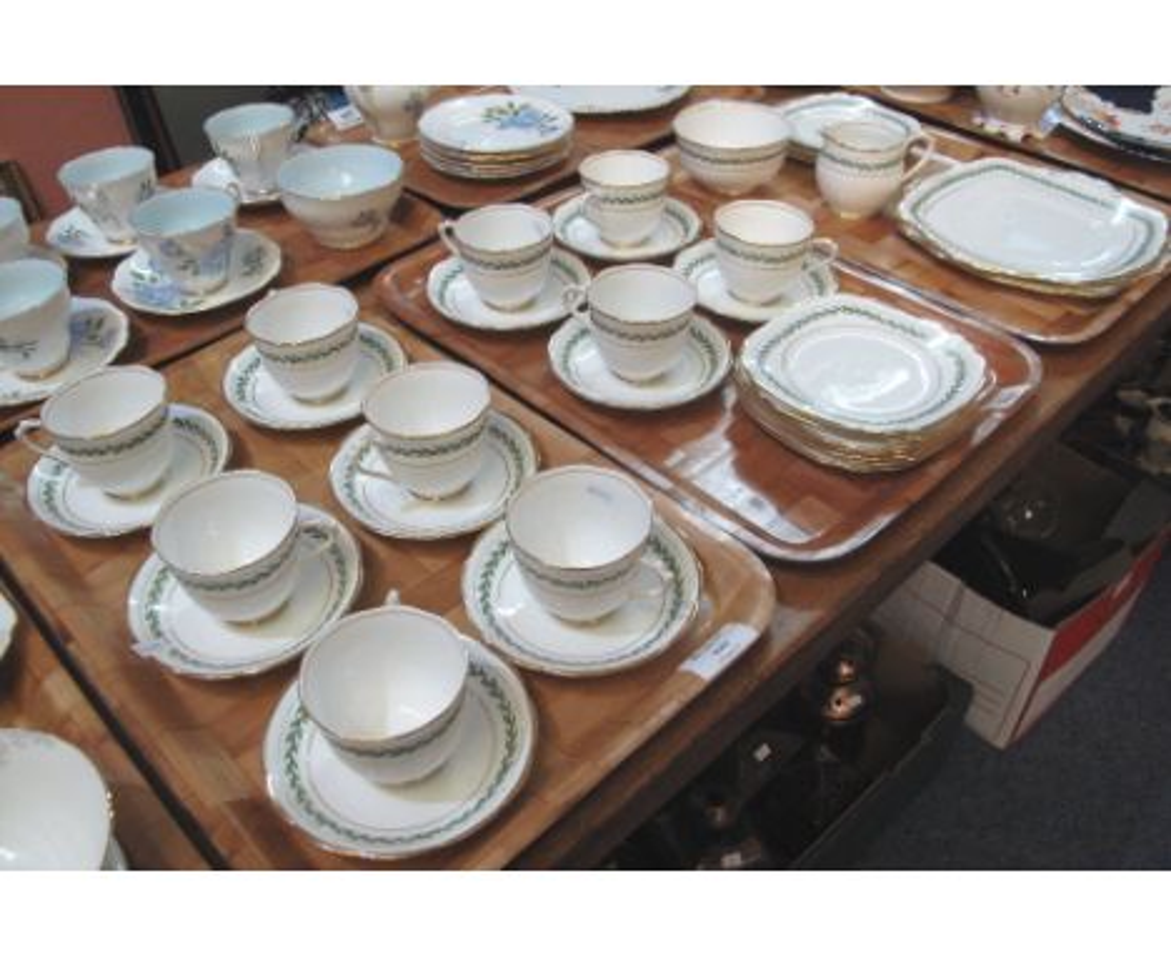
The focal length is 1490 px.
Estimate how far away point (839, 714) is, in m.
1.21
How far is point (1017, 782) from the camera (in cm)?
131.6
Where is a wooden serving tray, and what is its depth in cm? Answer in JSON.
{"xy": [721, 431], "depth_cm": 98.2}
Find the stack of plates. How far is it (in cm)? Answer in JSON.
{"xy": [1034, 228], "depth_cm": 115.7}
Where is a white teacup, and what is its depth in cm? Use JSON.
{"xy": [389, 691], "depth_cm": 82.9}
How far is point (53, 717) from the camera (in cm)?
83.7
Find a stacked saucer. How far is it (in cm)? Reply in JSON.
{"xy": [861, 384], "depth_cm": 99.2}
